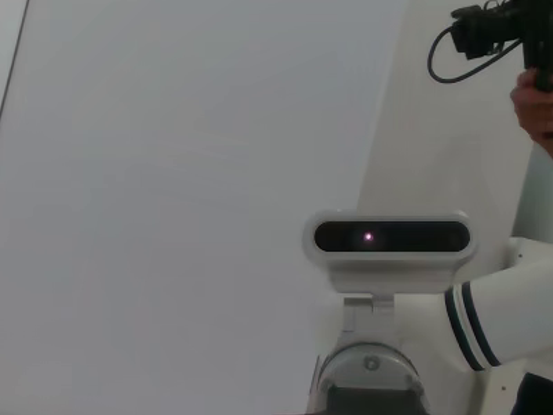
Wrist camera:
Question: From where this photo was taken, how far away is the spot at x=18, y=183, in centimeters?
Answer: roughly 89.6 cm

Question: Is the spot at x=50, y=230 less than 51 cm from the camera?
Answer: no

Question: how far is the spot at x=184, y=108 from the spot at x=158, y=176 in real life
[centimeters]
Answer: roughly 7.8 cm

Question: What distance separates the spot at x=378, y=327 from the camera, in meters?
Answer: roughly 0.545 m

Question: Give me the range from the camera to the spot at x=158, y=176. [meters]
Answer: roughly 0.891 m

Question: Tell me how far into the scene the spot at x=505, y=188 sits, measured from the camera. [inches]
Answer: roughly 76.7 in

